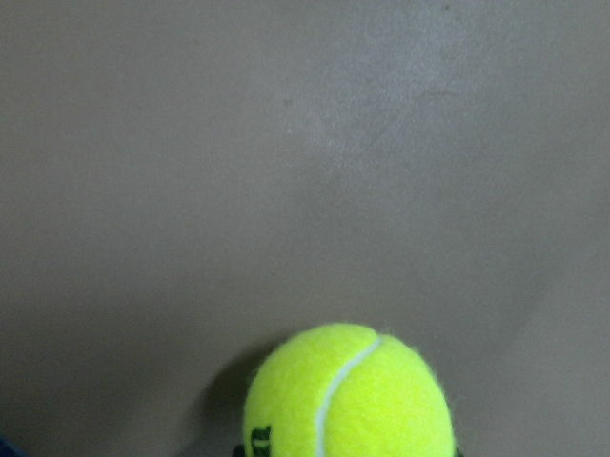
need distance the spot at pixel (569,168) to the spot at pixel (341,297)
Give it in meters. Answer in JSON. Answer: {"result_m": 0.127}
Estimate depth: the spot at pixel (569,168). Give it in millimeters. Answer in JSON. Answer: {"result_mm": 211}
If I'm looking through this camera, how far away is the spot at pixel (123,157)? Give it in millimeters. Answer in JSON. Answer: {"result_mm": 177}
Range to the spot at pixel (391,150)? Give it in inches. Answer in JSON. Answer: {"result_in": 7.7}
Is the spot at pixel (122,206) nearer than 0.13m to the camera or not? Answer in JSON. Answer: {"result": false}
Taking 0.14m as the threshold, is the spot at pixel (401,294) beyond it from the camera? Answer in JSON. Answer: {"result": true}
